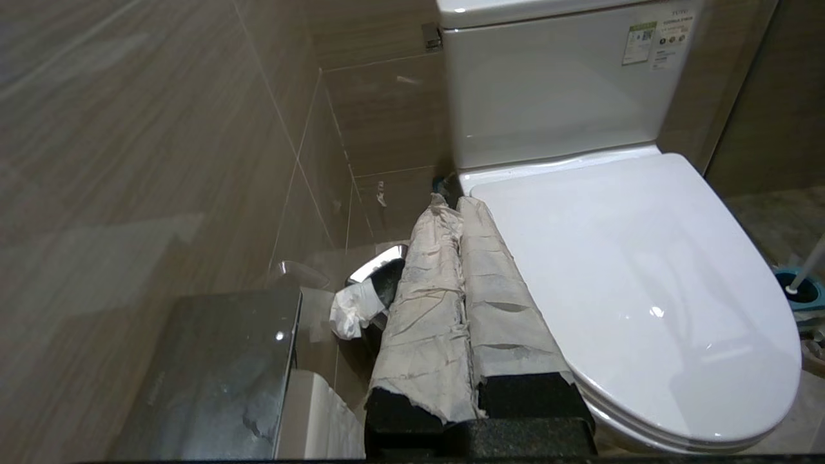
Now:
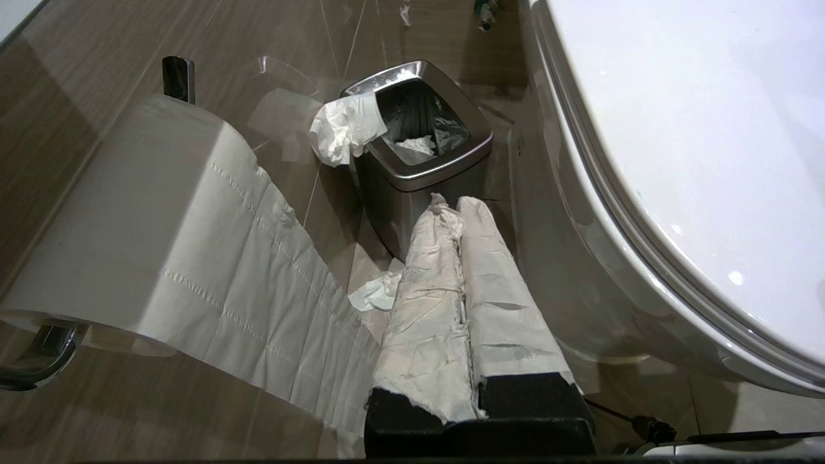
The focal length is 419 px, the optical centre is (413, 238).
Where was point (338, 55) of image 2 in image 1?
[338, 252]
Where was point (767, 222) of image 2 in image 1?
[634, 343]
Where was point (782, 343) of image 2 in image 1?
[653, 424]
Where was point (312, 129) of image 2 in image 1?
[331, 317]
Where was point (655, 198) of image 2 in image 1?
[563, 340]
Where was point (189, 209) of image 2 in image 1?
[307, 424]
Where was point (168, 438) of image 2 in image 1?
out of view
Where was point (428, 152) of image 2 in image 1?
hidden
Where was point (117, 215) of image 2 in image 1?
[279, 435]
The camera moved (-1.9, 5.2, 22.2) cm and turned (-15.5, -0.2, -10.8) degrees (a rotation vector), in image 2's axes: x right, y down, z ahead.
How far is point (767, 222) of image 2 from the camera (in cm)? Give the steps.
Same point in image 1: (634, 343)
Lens distortion: small
Without the rotation = (634, 343) rotated by (15.5, 0.2, 10.8) degrees = (614, 266)
Parallax in x = 614 - 767 = -153 px
Pixels from centre = 614 - 413 = 201 px
Depth = (focal length · move right - pixels from centre · move ahead) / parallax = (419 · (-1.9) - 201 · 22.2) / (-153) = (-796.1 - 4462.2) / (-153) = -5258.3 / (-153) = 34.4 cm
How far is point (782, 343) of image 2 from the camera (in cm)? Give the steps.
Same point in image 1: (653, 424)
Lens distortion: small
Without the rotation = (653, 424) rotated by (15.5, 0.2, 10.8) degrees = (608, 338)
Parallax in x = 608 - 782 = -174 px
Pixels from centre = 608 - 413 = 195 px
Depth = (focal length · move right - pixels from centre · move ahead) / parallax = (419 · (-1.9) - 195 · 22.2) / (-174) = (-796.1 - 4329) / (-174) = -5125.1 / (-174) = 29.5 cm
